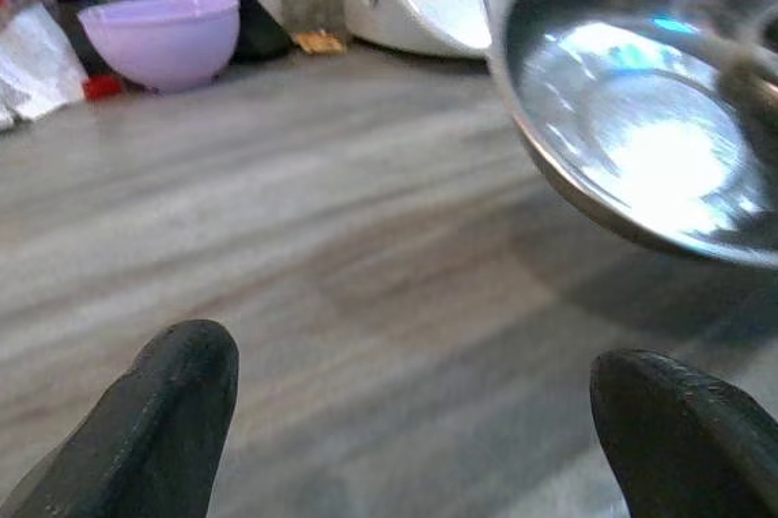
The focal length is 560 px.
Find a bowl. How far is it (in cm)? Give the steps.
Pixel: (170, 46)
Opposite edges: (94, 46), (234, 46)
Span in the image = 234 - 94 = 140 px
Real span ≈ 11.7 cm
Depth = focal length * real span / span in the image = 560 * 11.7 / 140 = 46.8 cm
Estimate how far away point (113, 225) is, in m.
0.288
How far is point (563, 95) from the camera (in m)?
0.207
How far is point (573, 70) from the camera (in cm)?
21.2
